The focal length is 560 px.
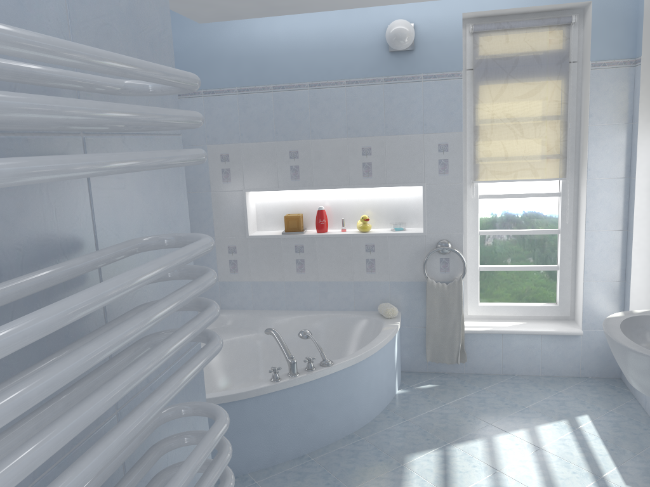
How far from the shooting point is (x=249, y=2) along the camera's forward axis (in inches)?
118

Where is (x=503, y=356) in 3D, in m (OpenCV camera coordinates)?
(1.23, 0.78, 3.87)

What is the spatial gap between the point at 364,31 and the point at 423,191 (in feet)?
3.66

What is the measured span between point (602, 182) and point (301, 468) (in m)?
2.51

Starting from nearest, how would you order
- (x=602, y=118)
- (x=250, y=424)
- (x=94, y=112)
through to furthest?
(x=94, y=112) → (x=250, y=424) → (x=602, y=118)

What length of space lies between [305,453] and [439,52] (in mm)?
2560

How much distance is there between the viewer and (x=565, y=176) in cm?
374

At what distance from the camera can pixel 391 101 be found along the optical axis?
12.2 ft

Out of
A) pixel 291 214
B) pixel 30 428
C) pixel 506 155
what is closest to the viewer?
pixel 30 428

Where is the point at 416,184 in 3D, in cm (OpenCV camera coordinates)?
(61, -40, 377)

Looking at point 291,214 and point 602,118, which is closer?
point 602,118

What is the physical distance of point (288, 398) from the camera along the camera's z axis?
2.92 metres

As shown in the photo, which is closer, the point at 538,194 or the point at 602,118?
the point at 602,118

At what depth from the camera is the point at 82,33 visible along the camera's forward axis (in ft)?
2.07

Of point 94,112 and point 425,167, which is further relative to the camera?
point 425,167

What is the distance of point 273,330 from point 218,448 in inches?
94.5

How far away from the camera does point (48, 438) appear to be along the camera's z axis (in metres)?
0.37

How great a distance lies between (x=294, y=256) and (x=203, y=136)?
3.53 feet

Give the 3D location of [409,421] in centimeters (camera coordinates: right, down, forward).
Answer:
(50, 105, 332)

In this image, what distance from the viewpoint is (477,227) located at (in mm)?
3932

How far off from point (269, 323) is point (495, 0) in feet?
8.42

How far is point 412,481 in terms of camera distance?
108 inches

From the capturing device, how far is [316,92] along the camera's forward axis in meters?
3.79
